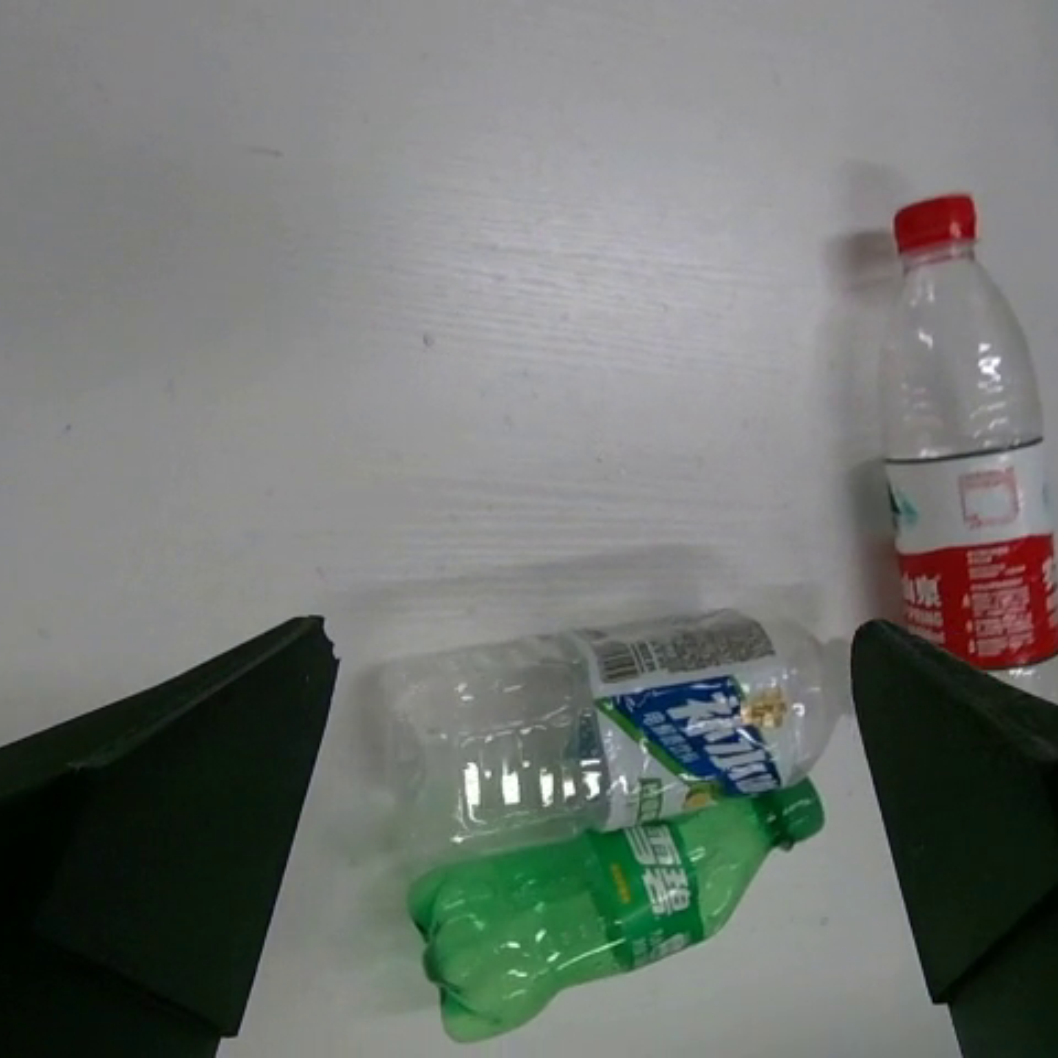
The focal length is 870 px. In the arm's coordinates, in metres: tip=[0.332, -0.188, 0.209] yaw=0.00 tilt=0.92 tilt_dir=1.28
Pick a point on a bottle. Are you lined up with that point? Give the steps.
Bottle: pixel (525, 924)
Where the gripper would land if lowered vertically: (436, 576)
Error right in the image ≈ 0.023 m
Error up in the image ≈ -0.121 m
Image right, in the arm's axes = (cos(yaw), sin(yaw)) = (cos(0.00), sin(0.00)) = (1.000, 0.000)
Image up, in the arm's axes = (-sin(yaw), cos(yaw)) = (0.000, 1.000)
Move = error right · image right + error up · image up = 0.023 · (1.000, 0.000) + (-0.121) · (0.000, 1.000) = (0.023, -0.121) m
New position = tip + move = (0.332, -0.188) + (0.023, -0.121) = (0.355, -0.309) m
Distance to move = √(0.023² + (-0.121)²) = 0.123 m
Lined up (within 0.02 m)? 0.123 ≥ 0.02, so no
